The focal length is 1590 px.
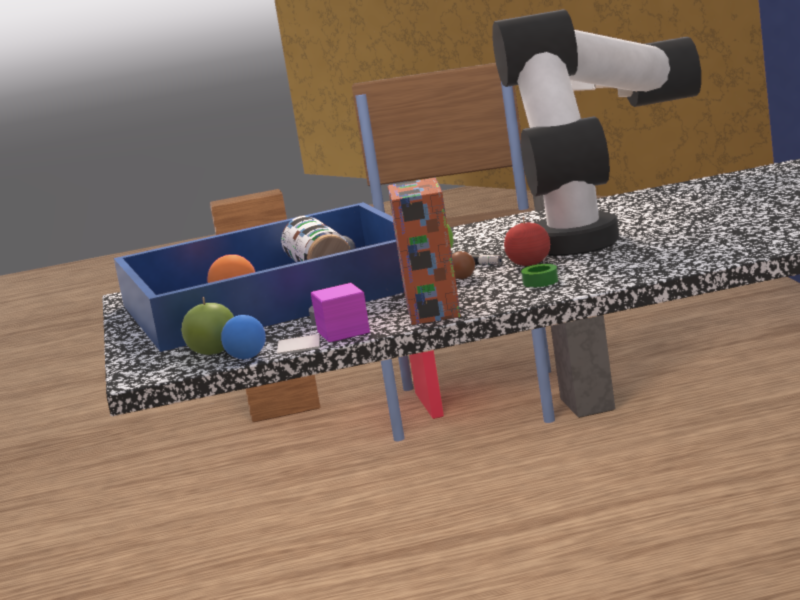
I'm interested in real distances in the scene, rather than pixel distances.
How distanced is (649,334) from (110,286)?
95.17 inches

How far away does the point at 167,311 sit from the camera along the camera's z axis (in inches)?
84.07

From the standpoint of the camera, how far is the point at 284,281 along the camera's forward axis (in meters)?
2.180

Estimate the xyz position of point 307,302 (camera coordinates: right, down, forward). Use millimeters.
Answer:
(-128, 3, 2197)

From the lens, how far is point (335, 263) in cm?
219.9

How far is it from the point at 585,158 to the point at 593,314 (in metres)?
0.285

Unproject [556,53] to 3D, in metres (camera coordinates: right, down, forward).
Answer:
(0.230, -0.363, 2.346)

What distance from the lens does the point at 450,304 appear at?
2076 mm

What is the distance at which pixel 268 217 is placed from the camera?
4.181 meters

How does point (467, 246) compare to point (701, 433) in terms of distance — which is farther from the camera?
point (701, 433)

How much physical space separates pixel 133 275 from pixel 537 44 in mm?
677

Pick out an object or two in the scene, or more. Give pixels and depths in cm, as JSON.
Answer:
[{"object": "jar", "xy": [311, 239], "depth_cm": 231.5}]

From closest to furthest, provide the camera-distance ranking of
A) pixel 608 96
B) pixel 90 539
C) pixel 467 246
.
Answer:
1. pixel 467 246
2. pixel 90 539
3. pixel 608 96

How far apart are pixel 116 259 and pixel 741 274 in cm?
92.1

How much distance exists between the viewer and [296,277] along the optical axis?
86.01 inches

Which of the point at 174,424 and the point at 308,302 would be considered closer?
the point at 308,302

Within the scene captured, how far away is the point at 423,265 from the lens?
2.060 m

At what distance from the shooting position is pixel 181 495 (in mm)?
3872
